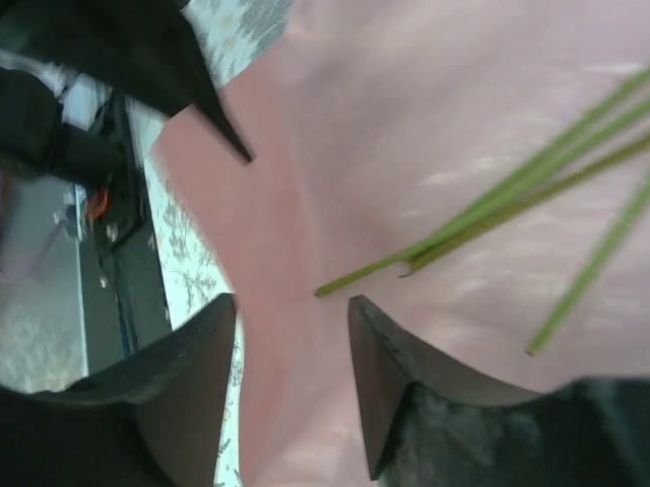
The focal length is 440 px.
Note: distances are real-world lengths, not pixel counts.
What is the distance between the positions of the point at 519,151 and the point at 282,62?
21.0 centimetres

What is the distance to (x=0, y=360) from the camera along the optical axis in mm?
516

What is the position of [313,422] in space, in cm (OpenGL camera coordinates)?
(-0.7, -10.6, -25.9)

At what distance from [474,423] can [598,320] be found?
7.09 inches

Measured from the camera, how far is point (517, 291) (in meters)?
0.217

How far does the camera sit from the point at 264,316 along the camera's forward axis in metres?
0.272

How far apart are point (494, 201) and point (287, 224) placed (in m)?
0.125

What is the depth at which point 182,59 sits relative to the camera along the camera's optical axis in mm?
172

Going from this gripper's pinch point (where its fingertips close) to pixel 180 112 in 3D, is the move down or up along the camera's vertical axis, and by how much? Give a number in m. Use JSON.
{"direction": "up", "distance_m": 0.077}

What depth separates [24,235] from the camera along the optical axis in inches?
22.51

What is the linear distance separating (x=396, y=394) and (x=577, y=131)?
19.4 centimetres

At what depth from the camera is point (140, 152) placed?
17.79 inches

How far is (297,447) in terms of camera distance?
260 millimetres

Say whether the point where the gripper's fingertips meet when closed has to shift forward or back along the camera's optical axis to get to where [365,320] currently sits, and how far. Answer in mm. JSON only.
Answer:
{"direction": "back", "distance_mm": 30}

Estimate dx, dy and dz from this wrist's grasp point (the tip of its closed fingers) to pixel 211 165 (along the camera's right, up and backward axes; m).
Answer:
(-0.044, 0.058, -0.062)

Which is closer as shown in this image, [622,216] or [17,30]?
[17,30]

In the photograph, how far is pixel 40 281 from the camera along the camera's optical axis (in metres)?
0.507

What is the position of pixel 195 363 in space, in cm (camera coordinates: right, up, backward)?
(-2.7, -2.5, -8.8)

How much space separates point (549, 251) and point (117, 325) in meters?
0.354

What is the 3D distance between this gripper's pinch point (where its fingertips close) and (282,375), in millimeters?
140

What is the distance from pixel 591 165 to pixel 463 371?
172mm

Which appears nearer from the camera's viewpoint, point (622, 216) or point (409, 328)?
point (622, 216)

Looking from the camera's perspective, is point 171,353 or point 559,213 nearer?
point 171,353

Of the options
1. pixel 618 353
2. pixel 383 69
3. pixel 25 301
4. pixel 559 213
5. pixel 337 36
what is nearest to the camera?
pixel 618 353

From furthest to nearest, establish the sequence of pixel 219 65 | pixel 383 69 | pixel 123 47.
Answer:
pixel 219 65
pixel 383 69
pixel 123 47

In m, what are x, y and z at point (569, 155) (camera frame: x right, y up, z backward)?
(0.117, 0.042, -0.219)

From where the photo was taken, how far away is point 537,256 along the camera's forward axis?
21.5 centimetres
